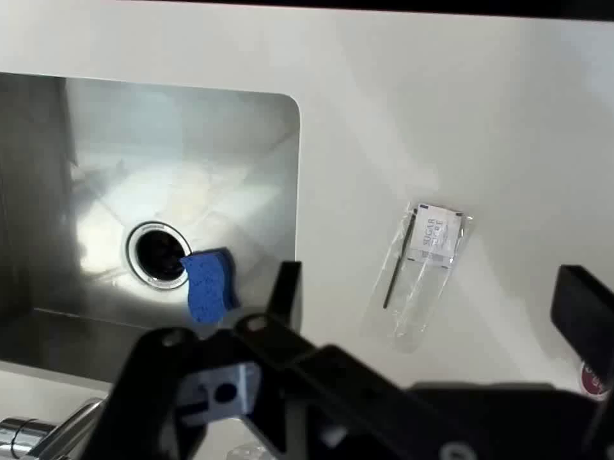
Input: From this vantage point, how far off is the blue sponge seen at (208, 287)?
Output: Close to 757 mm.
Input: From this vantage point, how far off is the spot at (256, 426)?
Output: Close to 113 mm.
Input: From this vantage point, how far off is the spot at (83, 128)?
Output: Close to 761 mm.
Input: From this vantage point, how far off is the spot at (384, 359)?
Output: Close to 539 mm.
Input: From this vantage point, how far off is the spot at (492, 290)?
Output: Close to 478 mm.
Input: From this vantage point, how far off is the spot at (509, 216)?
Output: Close to 451 mm.
